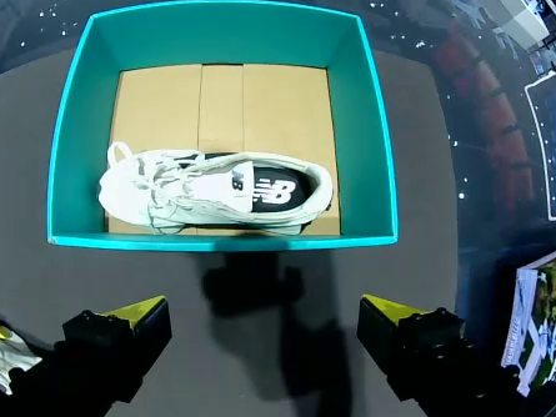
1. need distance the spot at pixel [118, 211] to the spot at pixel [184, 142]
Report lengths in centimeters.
Around 14.1cm.
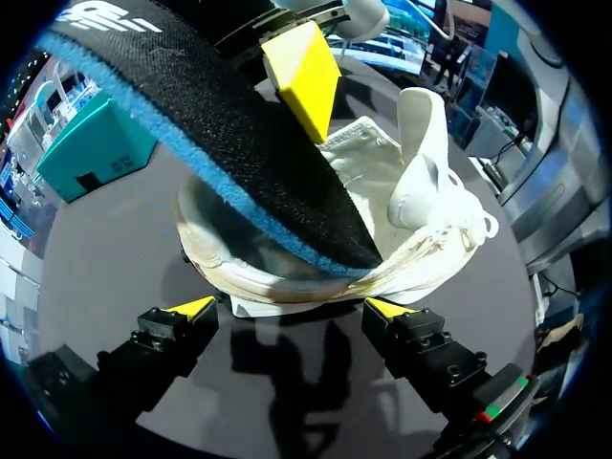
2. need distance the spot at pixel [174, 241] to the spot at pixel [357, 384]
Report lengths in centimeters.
Around 23.5cm.
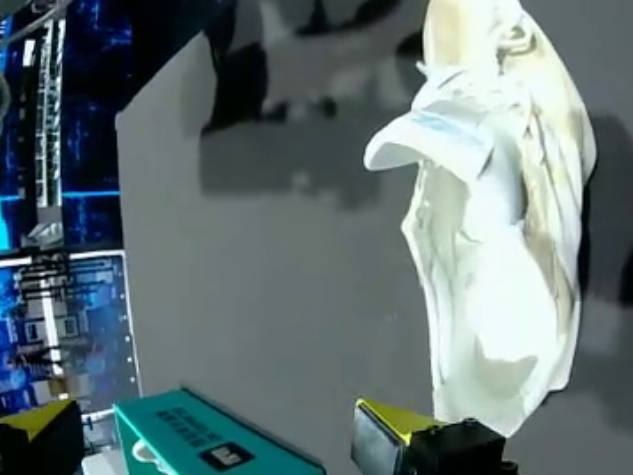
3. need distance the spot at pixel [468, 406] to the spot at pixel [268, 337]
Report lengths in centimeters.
Around 30.9cm.
